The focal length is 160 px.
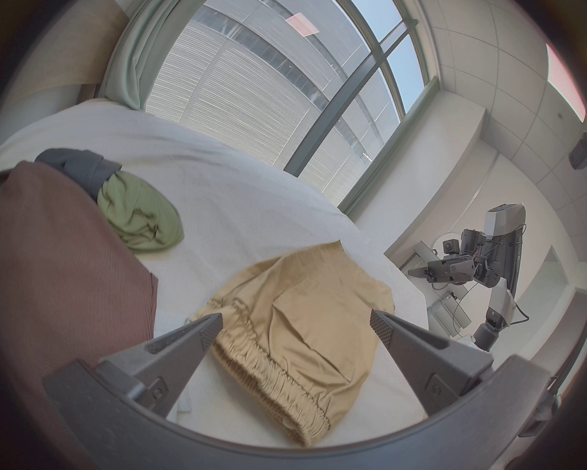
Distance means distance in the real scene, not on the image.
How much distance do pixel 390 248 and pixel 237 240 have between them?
219.8 cm

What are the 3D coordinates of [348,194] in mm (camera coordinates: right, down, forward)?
(725, -540, 1980)

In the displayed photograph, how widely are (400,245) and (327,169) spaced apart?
160.9 cm

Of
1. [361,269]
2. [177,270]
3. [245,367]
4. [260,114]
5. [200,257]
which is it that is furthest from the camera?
[260,114]

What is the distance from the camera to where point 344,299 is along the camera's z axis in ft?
0.96

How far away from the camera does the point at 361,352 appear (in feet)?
0.58

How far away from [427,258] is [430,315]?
815 mm

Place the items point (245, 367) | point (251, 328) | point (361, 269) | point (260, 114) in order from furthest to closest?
1. point (260, 114)
2. point (361, 269)
3. point (251, 328)
4. point (245, 367)

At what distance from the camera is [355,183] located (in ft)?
6.33

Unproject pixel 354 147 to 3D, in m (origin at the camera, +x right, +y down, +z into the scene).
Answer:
(0.726, -1.044, 1.655)

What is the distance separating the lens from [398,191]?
175.9cm

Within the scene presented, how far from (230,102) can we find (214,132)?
23.2 cm

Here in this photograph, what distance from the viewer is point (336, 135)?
1419 mm

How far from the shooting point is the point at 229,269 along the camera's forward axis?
8.22 inches

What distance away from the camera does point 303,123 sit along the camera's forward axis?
4.120 ft

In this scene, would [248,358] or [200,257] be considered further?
[200,257]

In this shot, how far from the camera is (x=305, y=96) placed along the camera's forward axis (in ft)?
3.51

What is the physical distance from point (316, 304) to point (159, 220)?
0.24 meters

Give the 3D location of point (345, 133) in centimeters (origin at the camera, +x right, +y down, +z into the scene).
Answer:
(55.5, -108.1, 146.0)

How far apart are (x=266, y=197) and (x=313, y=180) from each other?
1.33 metres

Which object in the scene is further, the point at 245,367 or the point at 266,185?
the point at 266,185

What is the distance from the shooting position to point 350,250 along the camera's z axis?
60.9 cm

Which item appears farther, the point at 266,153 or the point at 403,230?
the point at 403,230
